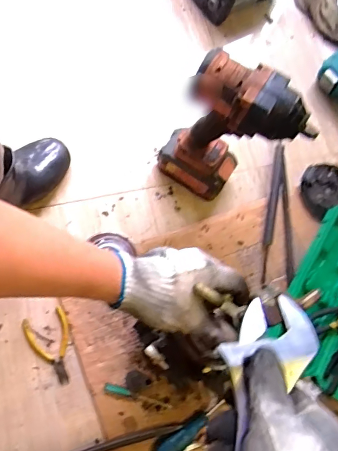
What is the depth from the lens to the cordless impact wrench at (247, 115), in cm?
62.6
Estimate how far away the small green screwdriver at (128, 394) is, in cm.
62.3
